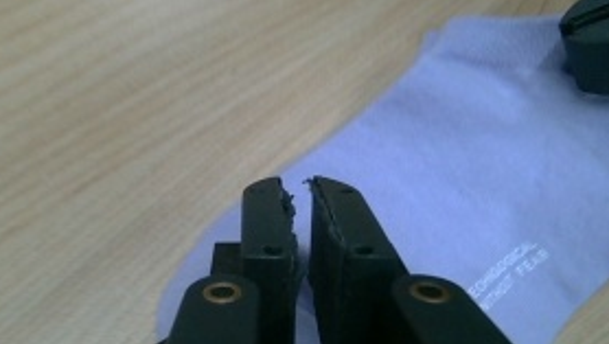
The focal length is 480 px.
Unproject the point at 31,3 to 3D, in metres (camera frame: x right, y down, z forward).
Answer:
(-0.099, -0.062, 0.164)

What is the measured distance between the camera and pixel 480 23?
18.8 centimetres

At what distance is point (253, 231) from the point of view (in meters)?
0.086

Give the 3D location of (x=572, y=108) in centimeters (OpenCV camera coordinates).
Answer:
(9.2, -2.2, 17.7)

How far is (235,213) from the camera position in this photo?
0.140 m

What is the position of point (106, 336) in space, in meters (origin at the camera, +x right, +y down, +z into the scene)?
(-0.052, 0.043, 0.117)

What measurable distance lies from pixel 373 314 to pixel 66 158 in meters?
0.107

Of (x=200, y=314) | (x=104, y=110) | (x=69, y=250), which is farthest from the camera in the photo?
(x=104, y=110)

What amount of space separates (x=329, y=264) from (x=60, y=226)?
8.5 cm

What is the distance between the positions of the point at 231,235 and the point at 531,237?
0.301ft

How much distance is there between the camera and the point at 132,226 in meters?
0.133

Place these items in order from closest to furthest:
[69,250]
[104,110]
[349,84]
[69,250] < [104,110] < [349,84]

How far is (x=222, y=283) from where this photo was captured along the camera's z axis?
0.073m

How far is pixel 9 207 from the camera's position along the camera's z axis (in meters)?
0.128

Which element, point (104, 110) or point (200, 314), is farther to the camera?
point (104, 110)

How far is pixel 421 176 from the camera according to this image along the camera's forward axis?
15.8 centimetres

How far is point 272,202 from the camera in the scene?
97 mm

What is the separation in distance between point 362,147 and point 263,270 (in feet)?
0.287

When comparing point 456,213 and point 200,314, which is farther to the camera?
point 456,213

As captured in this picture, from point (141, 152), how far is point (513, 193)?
0.119 m

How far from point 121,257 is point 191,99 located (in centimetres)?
5.8

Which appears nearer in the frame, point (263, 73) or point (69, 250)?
point (69, 250)

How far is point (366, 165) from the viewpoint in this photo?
15.6 cm
